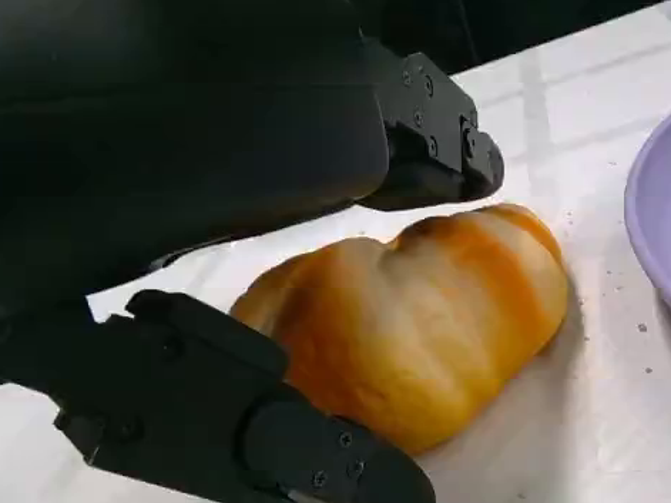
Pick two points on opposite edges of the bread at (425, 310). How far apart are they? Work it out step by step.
Real span ≈ 5.4 cm
Edges: (353, 238), (503, 388)
Span in pixels = √((503 - 353)² + (388 - 238)²) = 212 px
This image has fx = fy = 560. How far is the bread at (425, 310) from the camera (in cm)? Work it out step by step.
Distance from the camera = focal length × real span / span in pixels = 560 × 5.4 / 212 = 14.3 cm
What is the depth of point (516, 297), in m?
0.145
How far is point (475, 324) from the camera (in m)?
0.140
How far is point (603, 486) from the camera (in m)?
0.123
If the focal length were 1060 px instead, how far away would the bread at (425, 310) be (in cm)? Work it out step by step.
Distance from the camera = focal length × real span / span in pixels = 1060 × 5.4 / 212 = 27.0 cm
